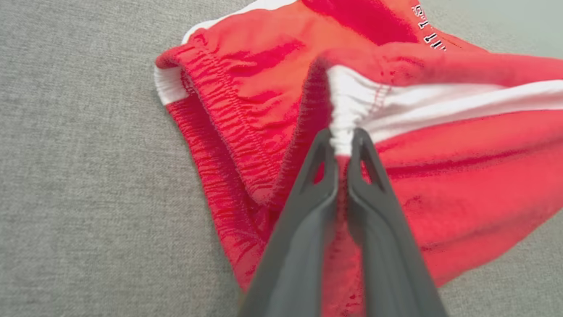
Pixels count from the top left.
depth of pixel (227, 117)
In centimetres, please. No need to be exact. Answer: Around 18 cm.
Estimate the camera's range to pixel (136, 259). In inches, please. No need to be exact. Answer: About 6 in from the camera.
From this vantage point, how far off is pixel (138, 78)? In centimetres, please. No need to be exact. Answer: 19 cm.
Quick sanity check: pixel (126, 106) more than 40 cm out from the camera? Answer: no
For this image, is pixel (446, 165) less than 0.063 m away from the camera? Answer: no
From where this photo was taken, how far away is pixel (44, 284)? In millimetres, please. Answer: About 144 mm.
